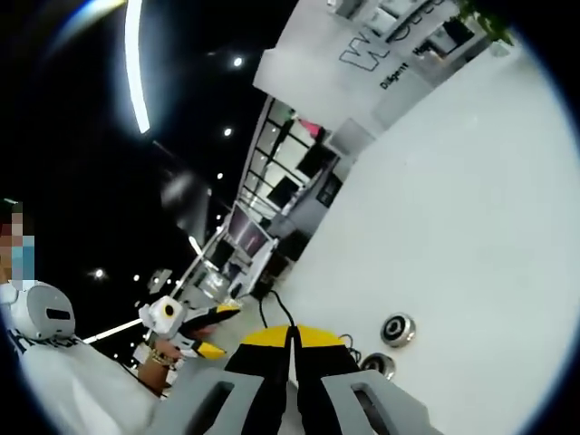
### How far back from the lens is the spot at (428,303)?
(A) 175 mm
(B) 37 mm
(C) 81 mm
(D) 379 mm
(A)

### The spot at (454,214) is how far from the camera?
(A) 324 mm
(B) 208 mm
(B)

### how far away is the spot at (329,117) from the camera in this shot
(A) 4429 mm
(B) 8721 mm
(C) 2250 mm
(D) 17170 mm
(C)

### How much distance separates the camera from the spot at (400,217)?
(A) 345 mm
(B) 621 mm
(A)

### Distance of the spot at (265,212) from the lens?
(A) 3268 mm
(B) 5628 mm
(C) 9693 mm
(B)

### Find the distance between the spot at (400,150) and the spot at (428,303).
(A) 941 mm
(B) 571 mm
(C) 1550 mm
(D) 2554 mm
(B)

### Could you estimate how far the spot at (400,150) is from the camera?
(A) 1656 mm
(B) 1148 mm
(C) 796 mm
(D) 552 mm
(D)

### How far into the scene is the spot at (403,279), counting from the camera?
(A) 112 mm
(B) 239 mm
(B)

